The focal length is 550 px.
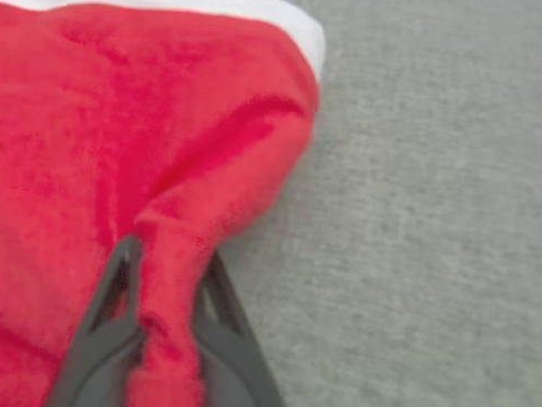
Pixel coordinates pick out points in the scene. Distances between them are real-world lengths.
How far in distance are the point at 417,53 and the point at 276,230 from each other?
84mm

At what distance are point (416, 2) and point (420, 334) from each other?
0.13m

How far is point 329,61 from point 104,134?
7.9 centimetres

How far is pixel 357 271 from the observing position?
0.12 meters

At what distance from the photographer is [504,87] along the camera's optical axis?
0.17m

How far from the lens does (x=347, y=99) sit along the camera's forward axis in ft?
0.52

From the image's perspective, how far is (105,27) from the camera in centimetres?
13.9

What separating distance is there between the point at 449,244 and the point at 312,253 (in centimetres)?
3.0

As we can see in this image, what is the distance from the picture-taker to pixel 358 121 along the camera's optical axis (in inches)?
5.95

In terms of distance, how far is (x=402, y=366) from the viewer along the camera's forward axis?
0.346ft

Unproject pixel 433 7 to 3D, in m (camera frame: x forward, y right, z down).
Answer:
(0.200, 0.054, -0.067)

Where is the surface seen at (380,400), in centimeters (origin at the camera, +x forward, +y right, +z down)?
(10.1, 1.9, 3.5)

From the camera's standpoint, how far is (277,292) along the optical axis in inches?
4.46

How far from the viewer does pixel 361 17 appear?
0.19 m

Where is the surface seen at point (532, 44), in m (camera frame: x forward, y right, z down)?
(0.185, 0.079, -0.049)

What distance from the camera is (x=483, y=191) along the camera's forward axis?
0.14 meters

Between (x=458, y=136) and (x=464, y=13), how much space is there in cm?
6.9

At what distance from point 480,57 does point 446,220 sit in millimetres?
71
